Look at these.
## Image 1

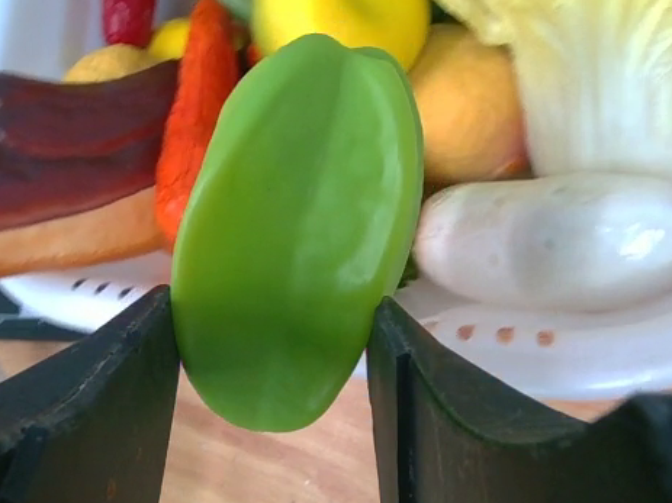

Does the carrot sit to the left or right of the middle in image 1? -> left
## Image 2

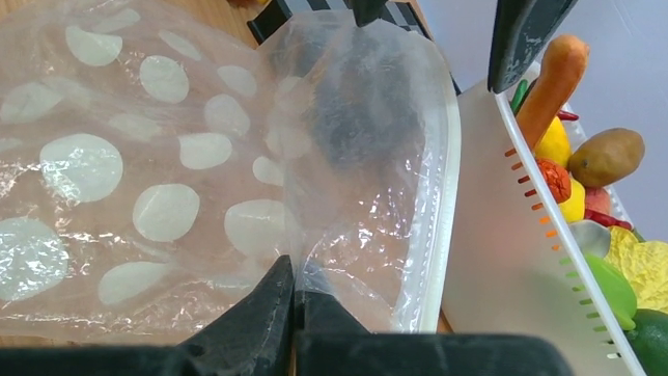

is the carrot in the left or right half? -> right
